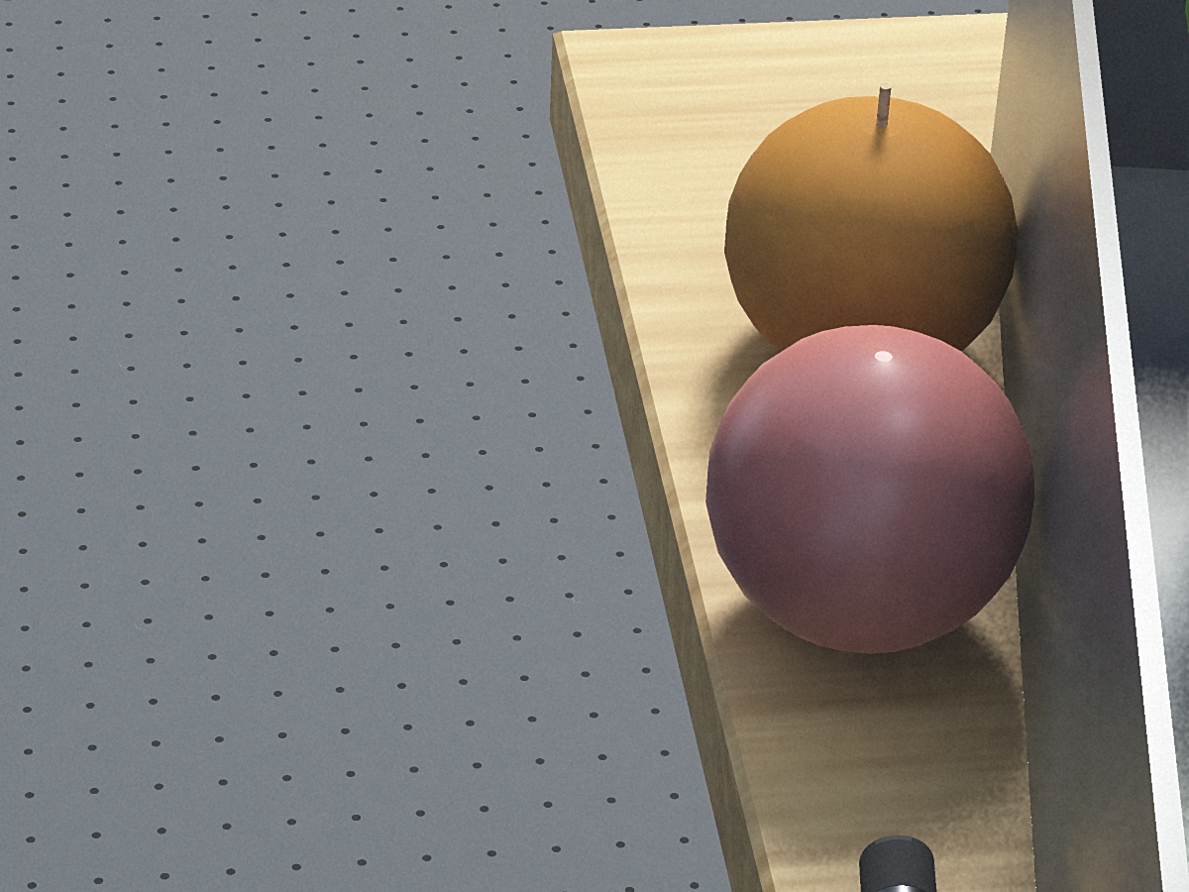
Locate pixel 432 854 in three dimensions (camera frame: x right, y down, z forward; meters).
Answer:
(-0.074, 0.188, 1.709)

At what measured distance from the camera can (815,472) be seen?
0.726m

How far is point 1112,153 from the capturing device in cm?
90.9

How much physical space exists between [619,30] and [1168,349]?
18.5cm

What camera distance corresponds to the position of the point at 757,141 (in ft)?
3.017

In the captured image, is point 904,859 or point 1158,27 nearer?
point 904,859

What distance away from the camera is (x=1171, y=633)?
77.1 centimetres

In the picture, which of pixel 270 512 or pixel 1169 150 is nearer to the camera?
pixel 1169 150

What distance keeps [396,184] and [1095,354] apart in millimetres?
1496

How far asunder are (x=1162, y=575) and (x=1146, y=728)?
8.59 inches

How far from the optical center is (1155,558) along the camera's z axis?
31.13 inches

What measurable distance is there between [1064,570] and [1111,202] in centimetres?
6.9

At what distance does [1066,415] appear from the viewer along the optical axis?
710mm

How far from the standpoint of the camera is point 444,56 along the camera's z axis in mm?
2256

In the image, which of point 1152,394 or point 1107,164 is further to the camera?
point 1152,394

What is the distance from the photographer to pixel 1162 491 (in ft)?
2.655

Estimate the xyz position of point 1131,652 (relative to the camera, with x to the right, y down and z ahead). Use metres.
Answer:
(0.086, 0.033, 0.595)
